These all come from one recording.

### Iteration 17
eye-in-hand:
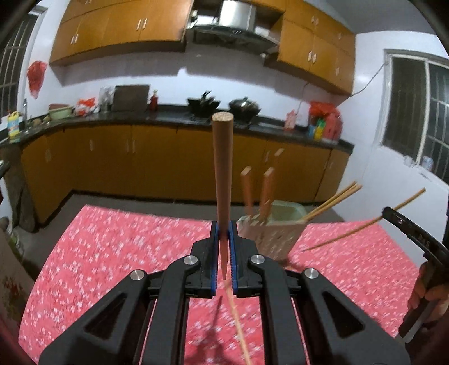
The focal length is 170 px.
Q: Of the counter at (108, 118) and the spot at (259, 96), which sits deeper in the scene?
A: The spot at (259, 96)

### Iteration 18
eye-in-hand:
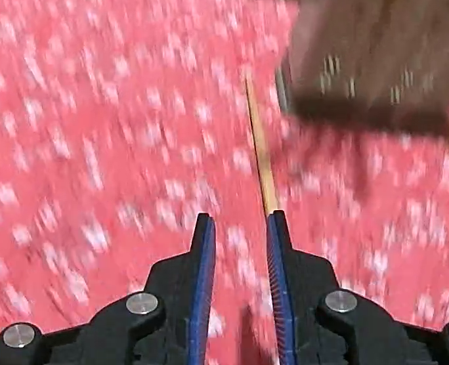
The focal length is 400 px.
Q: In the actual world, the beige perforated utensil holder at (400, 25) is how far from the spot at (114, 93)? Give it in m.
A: 0.18m
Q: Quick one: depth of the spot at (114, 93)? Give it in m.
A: 0.25m
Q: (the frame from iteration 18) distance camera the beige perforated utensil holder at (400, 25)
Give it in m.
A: 0.20m

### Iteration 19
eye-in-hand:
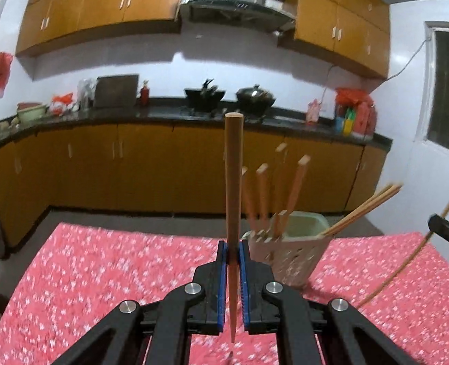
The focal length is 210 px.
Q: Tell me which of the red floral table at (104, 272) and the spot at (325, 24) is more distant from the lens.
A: The spot at (325, 24)
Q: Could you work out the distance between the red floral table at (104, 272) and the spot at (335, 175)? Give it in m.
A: 1.73m
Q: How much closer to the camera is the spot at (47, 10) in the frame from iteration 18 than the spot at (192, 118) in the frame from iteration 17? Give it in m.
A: 1.13m
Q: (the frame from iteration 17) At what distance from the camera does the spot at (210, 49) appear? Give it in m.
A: 1.44m
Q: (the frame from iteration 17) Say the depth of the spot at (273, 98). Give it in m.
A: 1.79m
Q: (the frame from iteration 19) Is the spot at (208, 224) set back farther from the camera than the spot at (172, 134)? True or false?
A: True
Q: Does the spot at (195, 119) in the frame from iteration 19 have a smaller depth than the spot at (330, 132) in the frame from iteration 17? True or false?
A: True
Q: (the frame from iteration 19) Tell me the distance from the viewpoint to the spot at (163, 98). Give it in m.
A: 1.67m
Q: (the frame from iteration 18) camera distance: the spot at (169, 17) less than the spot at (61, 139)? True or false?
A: False
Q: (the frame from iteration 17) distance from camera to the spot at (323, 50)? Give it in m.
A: 1.24m
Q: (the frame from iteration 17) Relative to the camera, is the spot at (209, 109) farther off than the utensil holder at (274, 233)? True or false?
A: True
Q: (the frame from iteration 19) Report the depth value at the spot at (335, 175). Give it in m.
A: 1.59m
